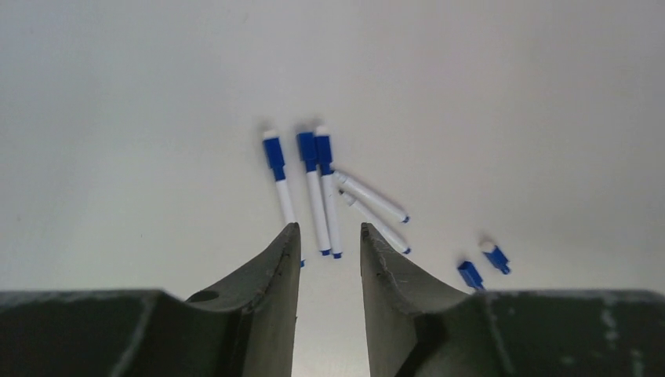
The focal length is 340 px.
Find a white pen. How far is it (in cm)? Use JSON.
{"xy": [354, 203], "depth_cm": 29.7}
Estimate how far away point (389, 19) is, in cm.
32.8
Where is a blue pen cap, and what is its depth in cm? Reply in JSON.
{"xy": [306, 137], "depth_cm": 28.0}
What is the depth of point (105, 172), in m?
0.238
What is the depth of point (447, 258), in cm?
32.9
